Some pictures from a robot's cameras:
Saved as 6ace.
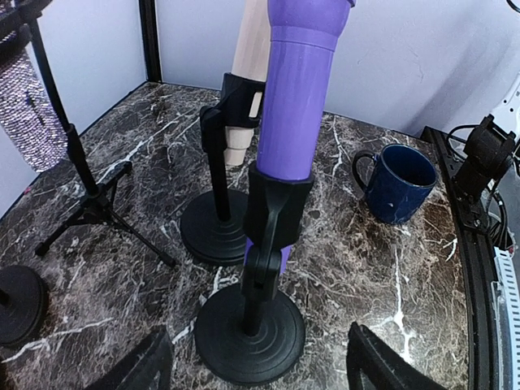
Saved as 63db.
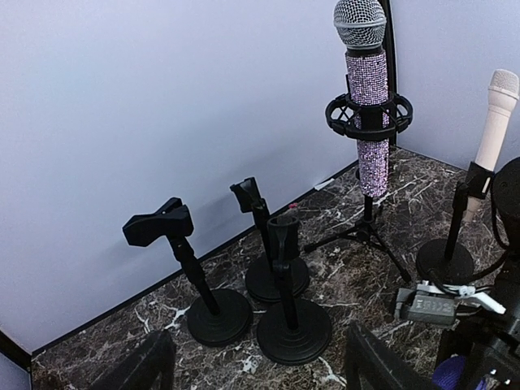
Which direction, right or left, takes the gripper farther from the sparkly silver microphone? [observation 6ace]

Right

